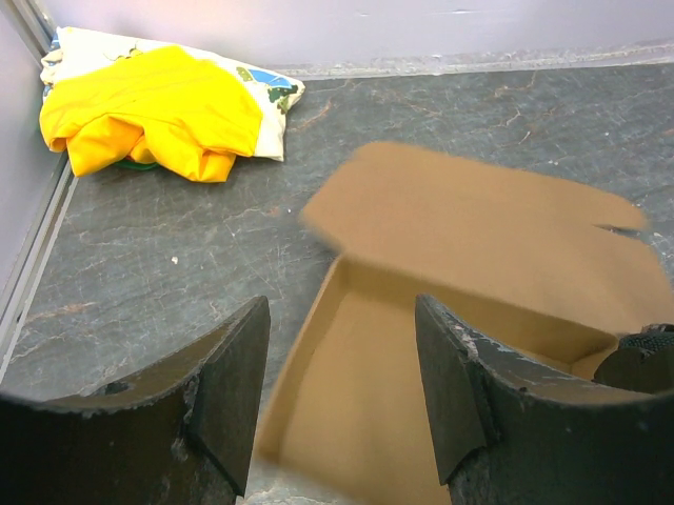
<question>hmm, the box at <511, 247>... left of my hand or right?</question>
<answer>I'd say right.</answer>
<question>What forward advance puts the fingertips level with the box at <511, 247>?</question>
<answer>184 mm in the pointing direction.</answer>
